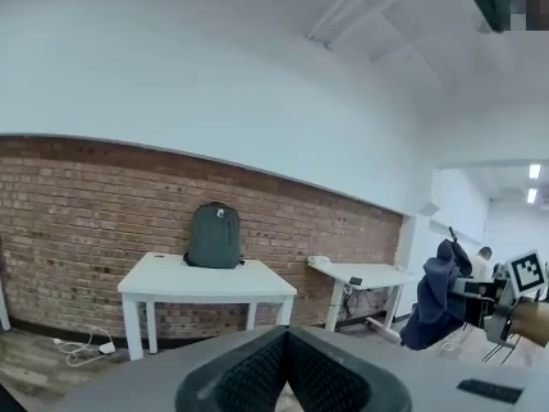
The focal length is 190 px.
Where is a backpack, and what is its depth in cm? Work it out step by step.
Pixel: (213, 237)
Endpoints: (190, 236), (239, 236)
Size in pixels = 239 - 190 = 49 px
Real size: about 29.2 cm
Distance = focal length * real size / size in pixels = 190 * 29.2 / 49 = 113.2 cm
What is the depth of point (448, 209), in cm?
254.5
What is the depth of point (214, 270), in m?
1.02
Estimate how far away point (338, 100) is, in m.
1.45
